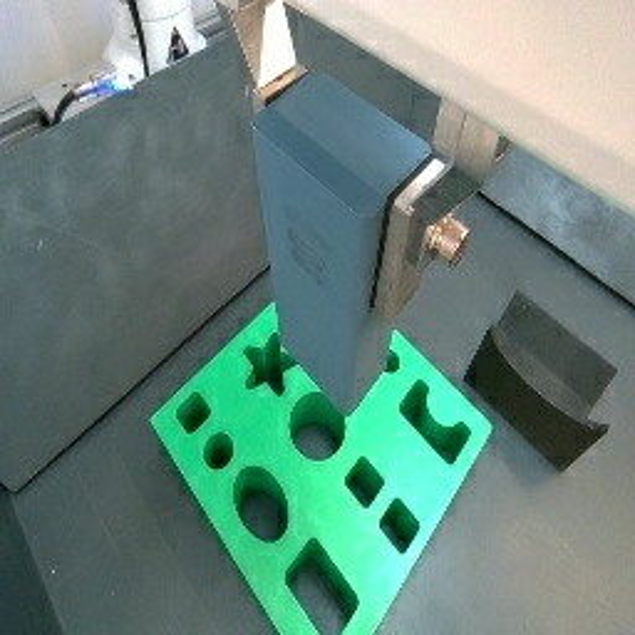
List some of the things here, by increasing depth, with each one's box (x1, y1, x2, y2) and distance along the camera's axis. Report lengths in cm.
- green shape sorting board: [151, 305, 491, 635], 33.1 cm
- black curved block: [464, 293, 615, 469], 41.1 cm

